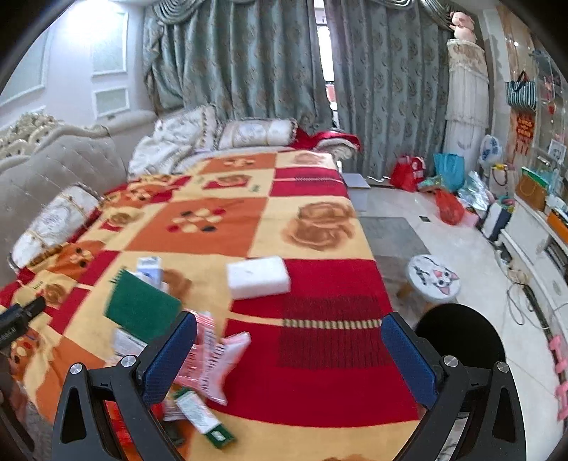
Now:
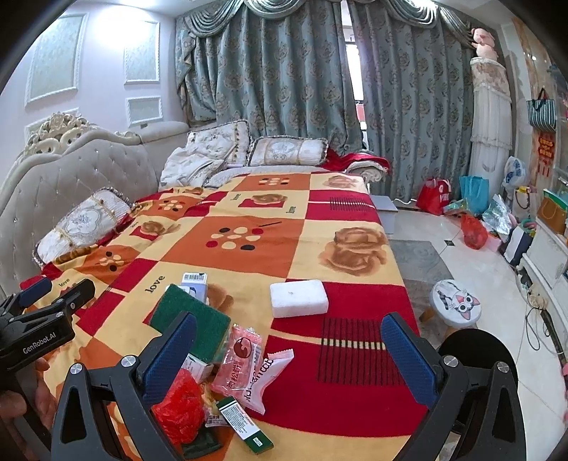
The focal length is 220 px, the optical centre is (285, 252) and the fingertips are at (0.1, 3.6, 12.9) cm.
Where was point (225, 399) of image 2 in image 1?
[182, 389]
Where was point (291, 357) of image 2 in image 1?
[247, 341]
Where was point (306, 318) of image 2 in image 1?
[267, 298]
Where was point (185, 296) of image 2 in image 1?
[137, 283]
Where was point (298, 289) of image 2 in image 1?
[256, 267]
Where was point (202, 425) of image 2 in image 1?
[162, 418]
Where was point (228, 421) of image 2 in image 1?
[185, 413]
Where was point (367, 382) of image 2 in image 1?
[335, 365]
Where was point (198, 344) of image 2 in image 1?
[148, 330]
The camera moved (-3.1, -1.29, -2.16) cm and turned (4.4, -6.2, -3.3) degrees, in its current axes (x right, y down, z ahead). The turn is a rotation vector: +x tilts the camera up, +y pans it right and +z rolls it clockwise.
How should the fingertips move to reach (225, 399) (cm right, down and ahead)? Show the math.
Match in image 1: (182, 389)
Lens distortion: too large to triangulate
Estimated depth: about 19.9 cm
Right of the camera: about -6.7 cm
Down from the camera: about 16.5 cm
Offset = (right, down, depth) - fingertips = (-6.7, 16.5, 19.9) - (0.1, 3.6, 12.9) = (-6.8, 12.9, 7.0) cm
If I closed now, would that point be between the fingertips? no
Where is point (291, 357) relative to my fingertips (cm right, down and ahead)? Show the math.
Match in image 1: (247, 341)
Lens distortion: too large to triangulate
Estimated depth: about 23.3 cm
Right of the camera: about 0.7 cm
Down from the camera: about 12.2 cm
Offset = (right, down, depth) - fingertips = (0.7, 12.2, 23.3) - (0.1, 3.6, 12.9) = (0.6, 8.6, 10.4) cm
If I closed now, would that point be between the fingertips? no
